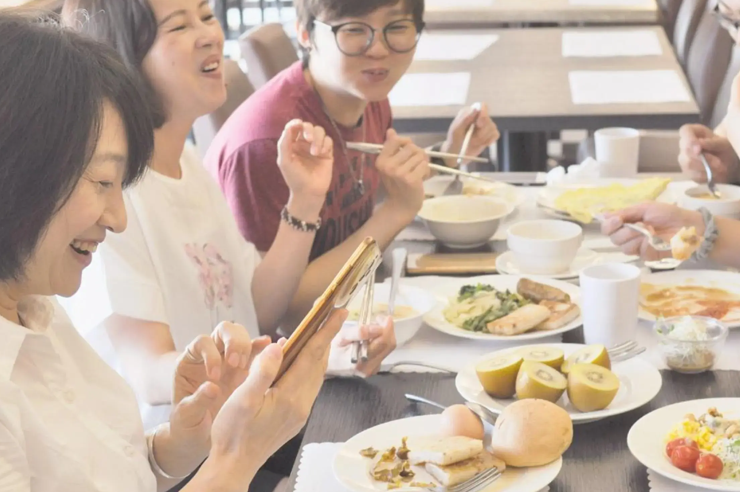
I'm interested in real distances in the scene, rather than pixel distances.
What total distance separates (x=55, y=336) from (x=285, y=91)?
960 mm

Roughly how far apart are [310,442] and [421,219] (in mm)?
905

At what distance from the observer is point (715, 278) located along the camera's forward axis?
5.82 feet

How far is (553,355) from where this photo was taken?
1.39 m

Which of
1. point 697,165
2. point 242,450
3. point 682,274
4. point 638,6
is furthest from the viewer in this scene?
point 638,6

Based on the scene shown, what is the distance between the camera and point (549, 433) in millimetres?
1175

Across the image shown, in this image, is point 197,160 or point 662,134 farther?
point 662,134

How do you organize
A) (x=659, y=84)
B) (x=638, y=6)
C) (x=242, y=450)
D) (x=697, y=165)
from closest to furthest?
1. (x=242, y=450)
2. (x=697, y=165)
3. (x=659, y=84)
4. (x=638, y=6)

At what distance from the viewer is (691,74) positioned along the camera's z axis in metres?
3.84

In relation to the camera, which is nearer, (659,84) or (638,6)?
(659,84)

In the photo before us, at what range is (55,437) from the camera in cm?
108

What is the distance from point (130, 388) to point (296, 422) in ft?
0.91

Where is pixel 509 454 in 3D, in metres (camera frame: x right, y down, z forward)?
(0.15, 0.22, 1.18)

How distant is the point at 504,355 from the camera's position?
4.64 feet

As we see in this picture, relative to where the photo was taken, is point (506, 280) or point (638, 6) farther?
point (638, 6)

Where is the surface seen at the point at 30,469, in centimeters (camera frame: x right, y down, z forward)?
(-32, 21, 105)

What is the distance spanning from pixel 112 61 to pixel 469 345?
0.70m

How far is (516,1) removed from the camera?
4.46m

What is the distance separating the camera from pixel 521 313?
62.9 inches

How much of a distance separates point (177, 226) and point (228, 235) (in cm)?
13

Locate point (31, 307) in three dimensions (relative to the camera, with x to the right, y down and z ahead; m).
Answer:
(-0.35, 0.06, 1.17)

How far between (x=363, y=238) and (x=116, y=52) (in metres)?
0.87

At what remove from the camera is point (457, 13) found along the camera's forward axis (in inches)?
167
